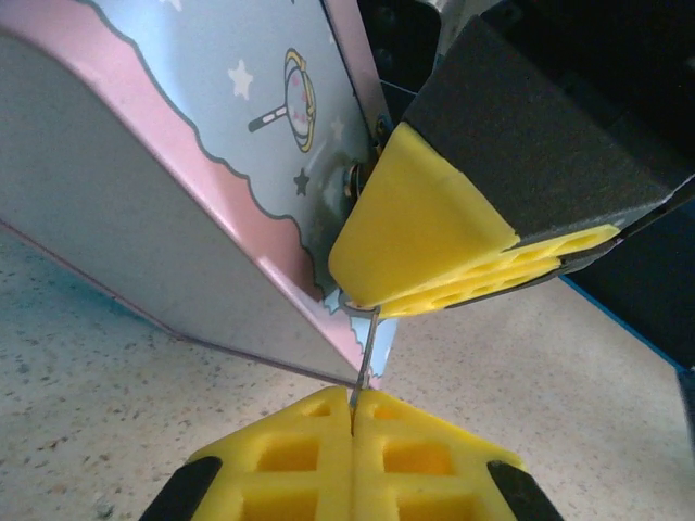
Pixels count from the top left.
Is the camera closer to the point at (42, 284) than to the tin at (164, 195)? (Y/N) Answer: N.
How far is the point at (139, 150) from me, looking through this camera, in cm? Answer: 7.2 centimeters.
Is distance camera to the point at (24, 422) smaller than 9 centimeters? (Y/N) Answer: N.
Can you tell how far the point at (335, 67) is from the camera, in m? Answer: 0.109 meters.
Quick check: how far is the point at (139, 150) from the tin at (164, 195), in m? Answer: 0.014 meters.
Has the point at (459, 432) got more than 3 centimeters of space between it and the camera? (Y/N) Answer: Y.
